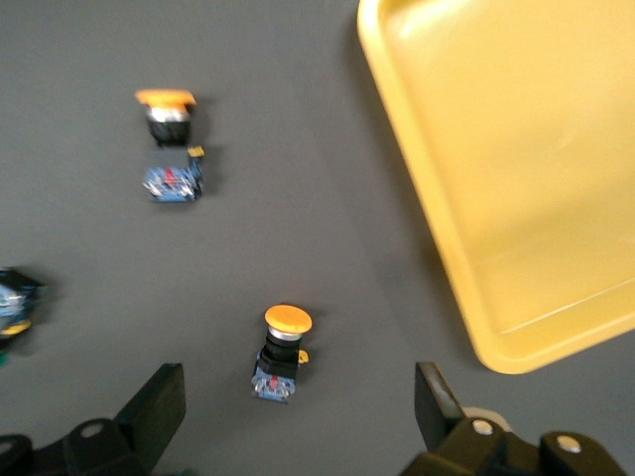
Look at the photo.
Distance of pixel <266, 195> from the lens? About 12.6 in
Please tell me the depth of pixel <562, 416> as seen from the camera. About 15.0 in
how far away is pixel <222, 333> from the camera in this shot About 13.6 in
